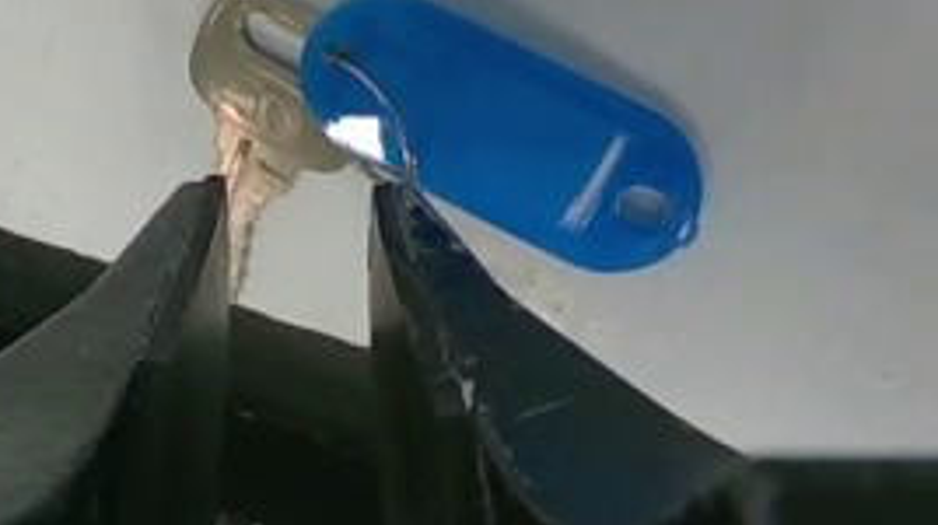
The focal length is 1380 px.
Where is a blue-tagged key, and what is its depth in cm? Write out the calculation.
Location: (428, 96)
Opposite edges: (311, 38), (694, 226)
Apparent span = sqrt((694 - 311)^2 + (226 - 38)^2) = 427 px
Actual span: about 4.8 cm
Distance = focal length * actual span / apparent span = 1380 * 4.8 / 427 = 15.5 cm
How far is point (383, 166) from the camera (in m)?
0.163
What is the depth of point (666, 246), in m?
0.154
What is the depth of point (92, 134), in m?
0.188
